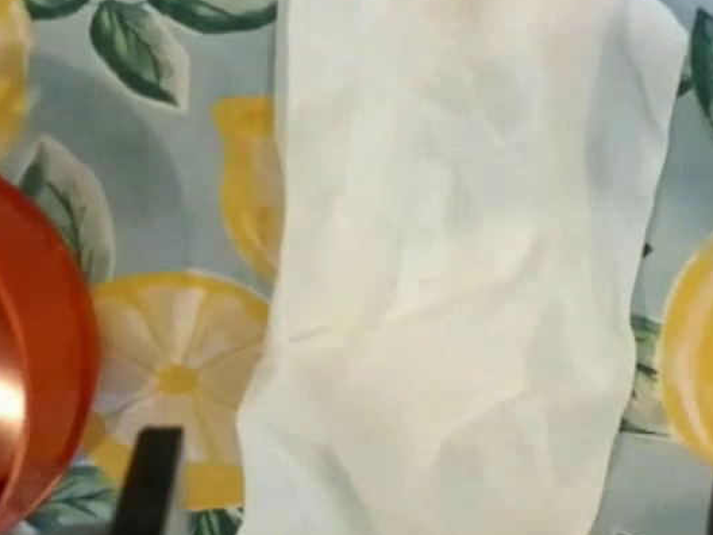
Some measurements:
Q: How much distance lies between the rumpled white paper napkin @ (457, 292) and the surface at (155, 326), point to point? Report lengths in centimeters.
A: Approx. 8.8 centimeters
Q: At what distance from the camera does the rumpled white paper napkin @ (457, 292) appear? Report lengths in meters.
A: Approx. 0.270 meters
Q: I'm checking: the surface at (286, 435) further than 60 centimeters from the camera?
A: No
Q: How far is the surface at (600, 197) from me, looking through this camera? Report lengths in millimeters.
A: Approx. 270 millimeters
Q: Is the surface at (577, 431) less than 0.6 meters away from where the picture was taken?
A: Yes
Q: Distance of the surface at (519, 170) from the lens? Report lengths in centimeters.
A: Approx. 26.7 centimeters
